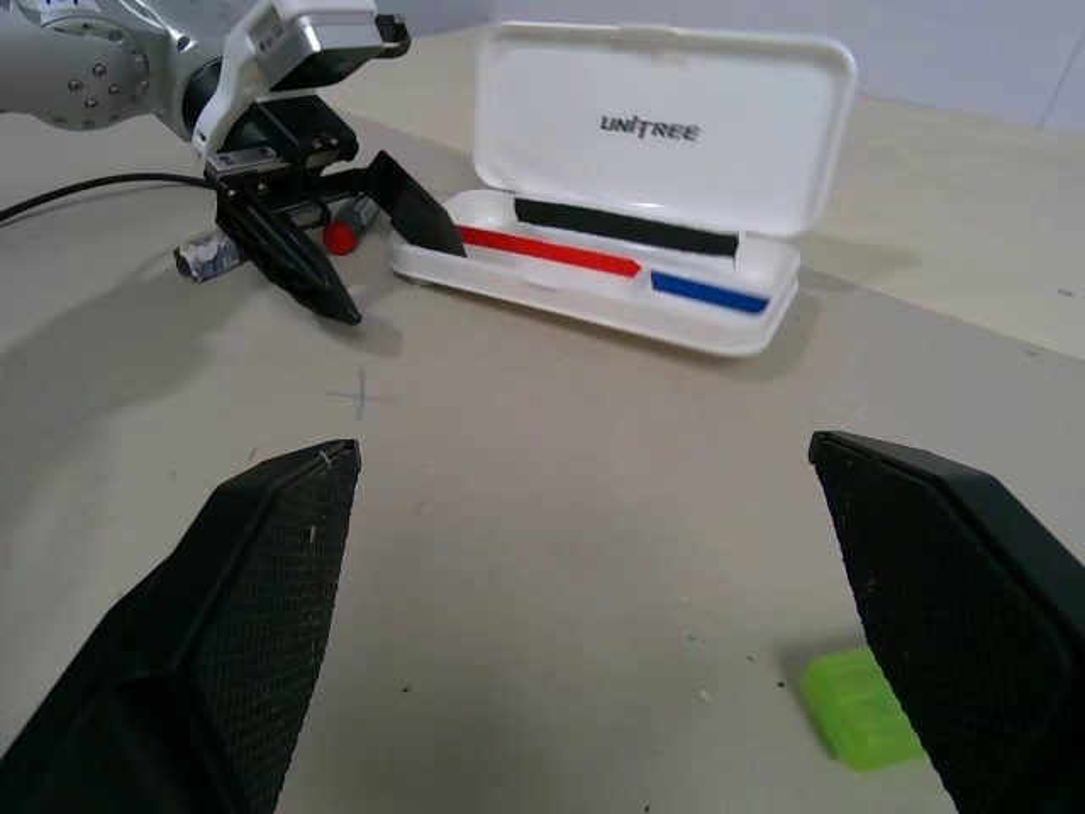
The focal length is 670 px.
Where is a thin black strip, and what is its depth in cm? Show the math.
Location: (560, 216)
Opposite edges: (516, 208), (737, 247)
Size in the image = sqrt((737 - 516)^2 + (247 - 208)^2) = 224 px
Actual size ≈ 13.4 cm
Depth = focal length * actual size / size in the image = 670 * 13.4 / 224 = 40.1 cm
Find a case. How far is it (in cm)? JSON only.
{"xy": [709, 131], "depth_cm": 34.2}
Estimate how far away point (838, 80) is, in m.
0.305
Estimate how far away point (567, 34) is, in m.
0.361
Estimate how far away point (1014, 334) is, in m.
0.316
